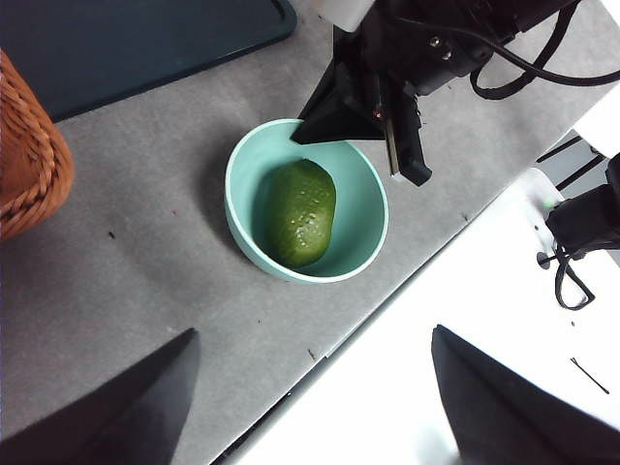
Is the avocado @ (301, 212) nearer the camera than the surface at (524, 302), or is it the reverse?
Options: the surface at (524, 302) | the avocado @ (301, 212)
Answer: the avocado @ (301, 212)
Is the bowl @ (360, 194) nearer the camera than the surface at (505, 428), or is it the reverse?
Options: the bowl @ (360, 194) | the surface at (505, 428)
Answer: the surface at (505, 428)
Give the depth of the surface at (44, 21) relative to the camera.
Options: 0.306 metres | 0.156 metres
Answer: 0.306 metres
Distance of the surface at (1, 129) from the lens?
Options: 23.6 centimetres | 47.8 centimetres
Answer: 23.6 centimetres
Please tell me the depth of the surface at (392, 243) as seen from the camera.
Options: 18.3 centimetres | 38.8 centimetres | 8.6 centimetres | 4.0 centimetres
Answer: 38.8 centimetres
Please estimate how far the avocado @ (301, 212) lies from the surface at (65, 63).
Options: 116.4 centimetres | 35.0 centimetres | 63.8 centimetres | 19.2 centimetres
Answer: 19.2 centimetres
